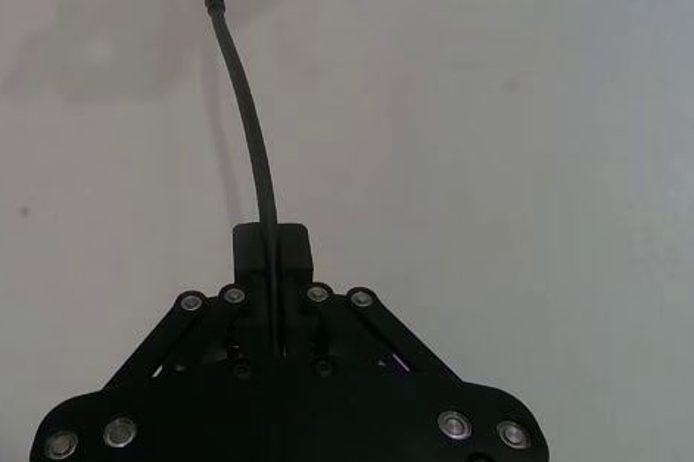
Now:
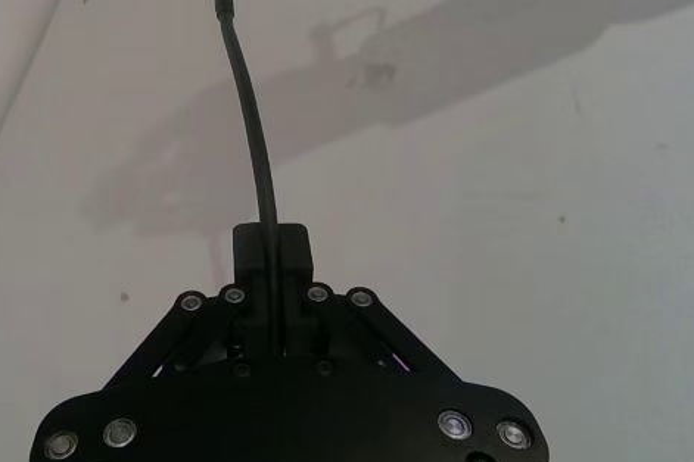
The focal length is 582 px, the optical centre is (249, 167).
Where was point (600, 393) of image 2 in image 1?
[548, 275]
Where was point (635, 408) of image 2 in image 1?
[586, 288]
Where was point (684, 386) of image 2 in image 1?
[640, 260]
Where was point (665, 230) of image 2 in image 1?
[624, 89]
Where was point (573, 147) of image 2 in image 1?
[524, 4]
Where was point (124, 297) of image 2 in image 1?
[19, 207]
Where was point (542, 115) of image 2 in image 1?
out of view
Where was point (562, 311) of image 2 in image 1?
[507, 187]
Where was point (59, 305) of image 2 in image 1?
out of view
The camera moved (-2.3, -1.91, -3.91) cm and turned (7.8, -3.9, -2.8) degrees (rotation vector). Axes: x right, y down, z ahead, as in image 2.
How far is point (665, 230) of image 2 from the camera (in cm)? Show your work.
Match in image 1: (624, 89)
Lens distortion: small
Without the rotation = (624, 89) rotated by (-7.8, 3.9, 2.8) degrees = (681, 187)
Disparity in y = 187 - 230 = -43 px
Pixels from centre = 187 - 167 = 20 px
Depth = (focal length × move down - pixels from centre × move ahead) / disparity = (582 × (-1.91) - 20 × (-3.91)) / (-43) = (-1111.62 - (-78.2)) / (-43) = -1033.42 / (-43) = 24.0 cm
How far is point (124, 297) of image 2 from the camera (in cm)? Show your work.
Match in image 1: (19, 207)
Lens distortion: small
Without the rotation = (19, 207) rotated by (-7.8, 3.9, 2.8) degrees = (57, 276)
Disparity in x = 57 - 124 = -67 px
Pixels from centre = 57 - 249 = -192 px
Depth = (focal length × move right - pixels from centre × move ahead) / disparity = (582 × (-2.3) - (-192) × (-3.91)) / (-67) = (-1338.6 - 750.72) / (-67) = -2089.32 / (-67) = 31.2 cm
